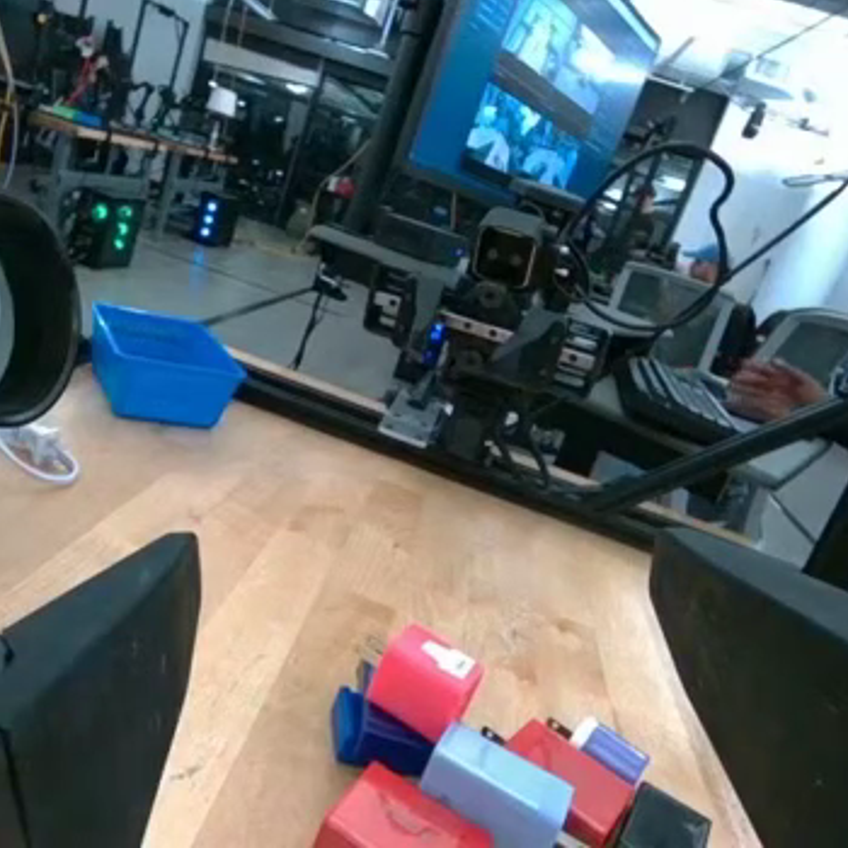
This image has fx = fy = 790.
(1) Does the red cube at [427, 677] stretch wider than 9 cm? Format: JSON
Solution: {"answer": false}
